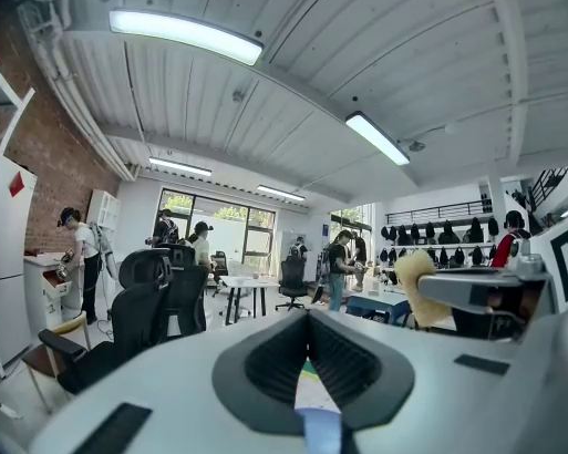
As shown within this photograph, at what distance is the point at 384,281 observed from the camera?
8.232 feet

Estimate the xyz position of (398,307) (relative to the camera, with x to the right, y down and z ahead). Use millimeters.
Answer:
(1276, 930, 1527)

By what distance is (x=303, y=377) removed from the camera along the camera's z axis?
0.426 meters

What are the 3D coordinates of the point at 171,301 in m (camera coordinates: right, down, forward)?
(-0.811, 0.526, 1.028)

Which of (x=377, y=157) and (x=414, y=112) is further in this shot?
(x=377, y=157)

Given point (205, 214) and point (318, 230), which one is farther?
point (318, 230)

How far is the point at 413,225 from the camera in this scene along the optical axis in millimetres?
2306

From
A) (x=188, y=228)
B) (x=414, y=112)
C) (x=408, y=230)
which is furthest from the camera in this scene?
(x=188, y=228)

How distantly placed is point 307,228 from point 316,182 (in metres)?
2.049

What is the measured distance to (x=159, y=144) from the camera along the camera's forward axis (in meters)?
2.370

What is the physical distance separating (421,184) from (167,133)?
485.5 cm

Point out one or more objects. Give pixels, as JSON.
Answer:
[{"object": "blue plate", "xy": [320, 434]}]

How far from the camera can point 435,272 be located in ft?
0.460

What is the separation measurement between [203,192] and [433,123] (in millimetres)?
5245

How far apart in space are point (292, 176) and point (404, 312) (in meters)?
3.274

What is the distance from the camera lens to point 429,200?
2901 millimetres

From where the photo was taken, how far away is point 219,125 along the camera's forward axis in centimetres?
219.9

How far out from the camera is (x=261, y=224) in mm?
5242
